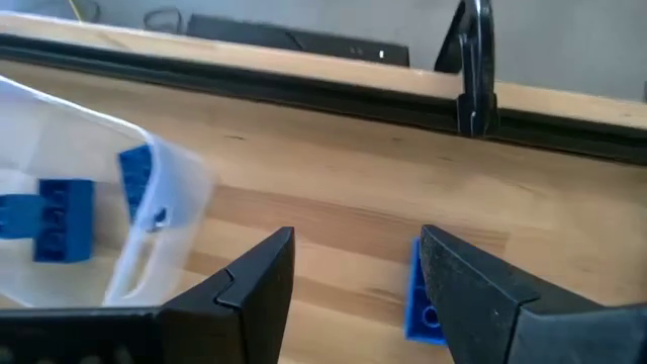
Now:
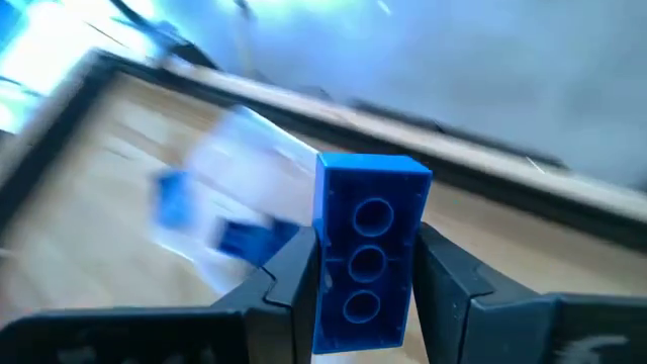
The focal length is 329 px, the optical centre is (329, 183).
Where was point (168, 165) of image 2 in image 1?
out of view
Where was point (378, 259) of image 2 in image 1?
moved
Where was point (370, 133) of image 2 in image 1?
[139, 54]
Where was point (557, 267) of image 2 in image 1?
[344, 157]
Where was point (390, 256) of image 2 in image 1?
on the gripper
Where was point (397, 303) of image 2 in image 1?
on the gripper
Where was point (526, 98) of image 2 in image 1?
out of view
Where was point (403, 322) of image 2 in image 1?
on the gripper
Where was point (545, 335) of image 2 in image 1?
on the gripper
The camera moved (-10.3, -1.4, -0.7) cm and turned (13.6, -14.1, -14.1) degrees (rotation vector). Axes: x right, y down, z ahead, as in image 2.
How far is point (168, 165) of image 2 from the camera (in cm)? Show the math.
Same point in image 1: out of view, so can't triangulate
Estimated depth ≈ 41.6 cm
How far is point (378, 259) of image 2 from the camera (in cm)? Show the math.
Same point in image 1: it moved, so can't triangulate
Estimated depth ≈ 9.8 cm
